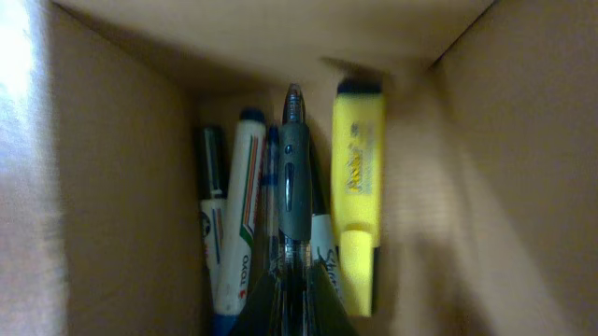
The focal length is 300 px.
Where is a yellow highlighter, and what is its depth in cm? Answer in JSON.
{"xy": [358, 115], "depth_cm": 15.5}
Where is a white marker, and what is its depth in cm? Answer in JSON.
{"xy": [249, 136], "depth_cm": 15.8}
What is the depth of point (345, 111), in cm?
15.5
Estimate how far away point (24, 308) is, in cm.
18.2
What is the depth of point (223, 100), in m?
0.173
